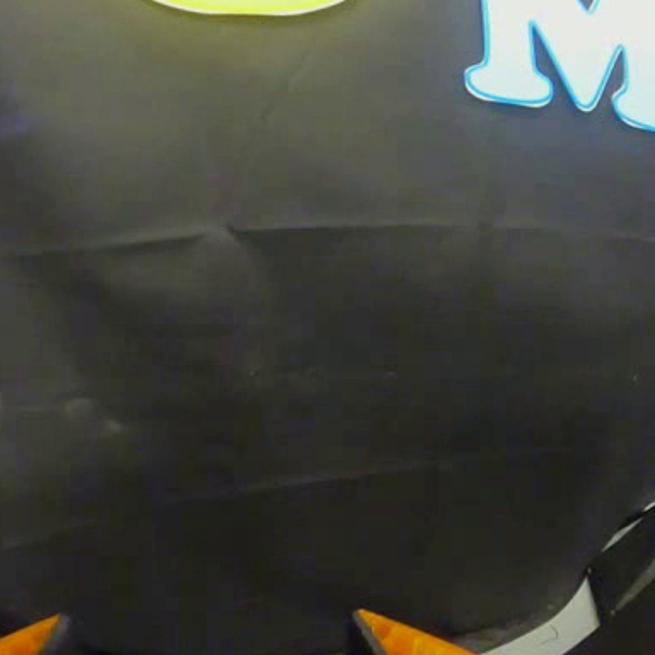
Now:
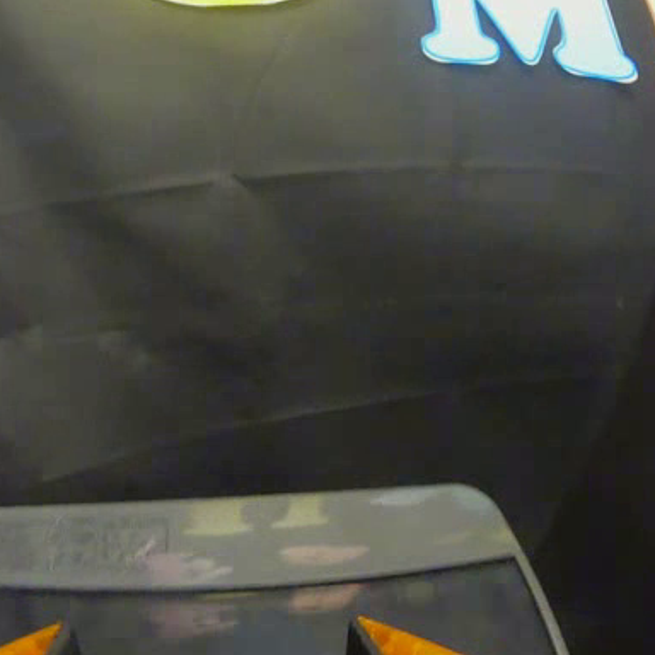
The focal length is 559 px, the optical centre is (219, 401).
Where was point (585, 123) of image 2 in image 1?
[636, 183]
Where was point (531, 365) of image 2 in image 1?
[535, 440]
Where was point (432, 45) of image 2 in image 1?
[477, 79]
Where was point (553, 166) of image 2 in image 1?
[594, 229]
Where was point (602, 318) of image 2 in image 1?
[617, 391]
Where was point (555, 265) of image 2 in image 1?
[577, 337]
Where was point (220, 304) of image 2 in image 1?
[203, 374]
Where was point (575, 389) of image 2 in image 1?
[576, 461]
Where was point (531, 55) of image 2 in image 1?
[587, 99]
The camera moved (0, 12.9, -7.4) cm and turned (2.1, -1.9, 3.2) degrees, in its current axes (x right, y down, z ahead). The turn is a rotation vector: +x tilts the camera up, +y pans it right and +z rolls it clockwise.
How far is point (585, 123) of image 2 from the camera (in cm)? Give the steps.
Match in image 1: (636, 183)
Lens distortion: too large to triangulate
Estimated depth ≈ 58.1 cm
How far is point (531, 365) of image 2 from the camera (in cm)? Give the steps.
Match in image 1: (535, 440)
Lens distortion: too large to triangulate
Estimated depth ≈ 78.2 cm
